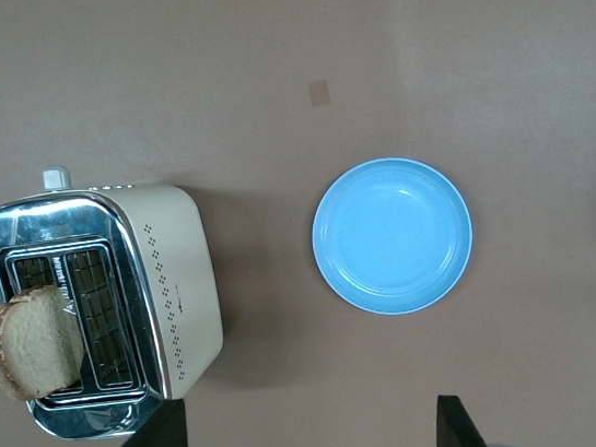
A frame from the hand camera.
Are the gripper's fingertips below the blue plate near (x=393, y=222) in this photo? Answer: Yes.
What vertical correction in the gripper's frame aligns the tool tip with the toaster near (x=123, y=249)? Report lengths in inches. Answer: In the tool frame, the vertical correction needed to align with the toaster near (x=123, y=249) is 1.5in up.
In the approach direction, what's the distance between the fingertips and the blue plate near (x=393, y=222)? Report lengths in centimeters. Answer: The blue plate near (x=393, y=222) is 38.5cm ahead.
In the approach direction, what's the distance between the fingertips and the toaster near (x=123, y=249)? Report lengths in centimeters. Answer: The toaster near (x=123, y=249) is 22.9cm ahead.
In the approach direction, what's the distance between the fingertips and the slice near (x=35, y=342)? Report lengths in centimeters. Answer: The slice near (x=35, y=342) is 22.2cm ahead.
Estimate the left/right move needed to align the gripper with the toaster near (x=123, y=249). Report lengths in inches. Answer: Approximately 7.6in to the left.
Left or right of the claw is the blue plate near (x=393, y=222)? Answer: Pretty sure it's right.
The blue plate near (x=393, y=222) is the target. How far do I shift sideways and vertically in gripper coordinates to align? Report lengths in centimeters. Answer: It's 7.5cm to the right and 5.9cm up in the gripper's frame.
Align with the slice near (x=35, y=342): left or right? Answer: For the slice near (x=35, y=342), it's left.
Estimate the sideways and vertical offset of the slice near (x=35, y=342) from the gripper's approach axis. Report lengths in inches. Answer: The in-plane displacement from the gripper axis to the slice near (x=35, y=342) amounts to 10.8in to the left and 1.9in down.
